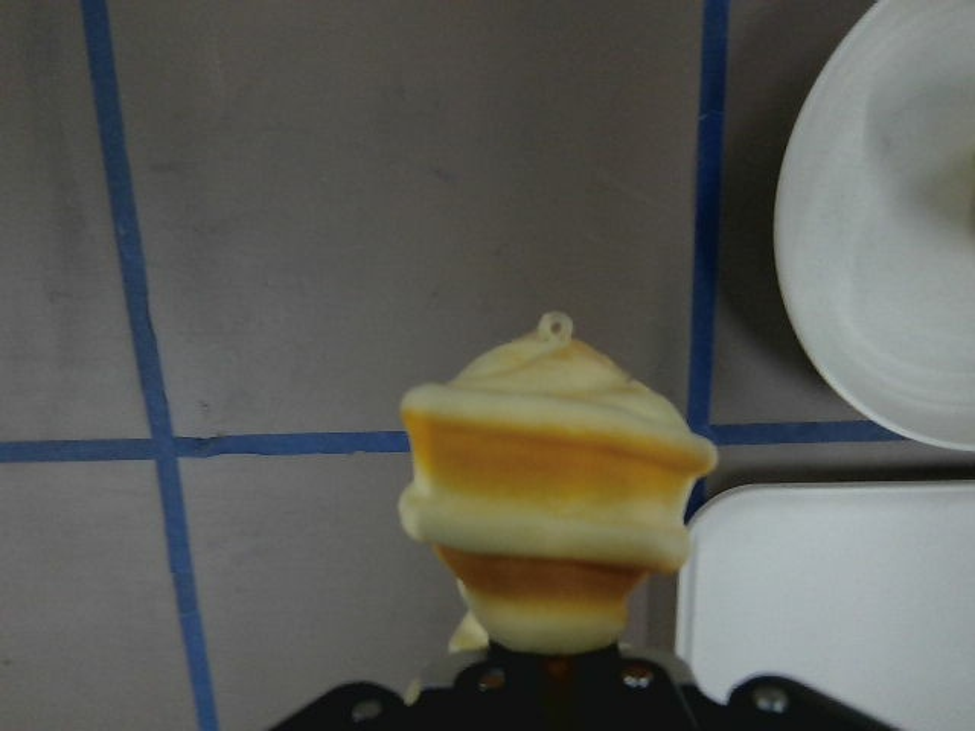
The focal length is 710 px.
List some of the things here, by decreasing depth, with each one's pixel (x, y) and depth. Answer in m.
- white tray: [863, 594]; 0.337 m
- white bowl: [875, 229]; 0.292 m

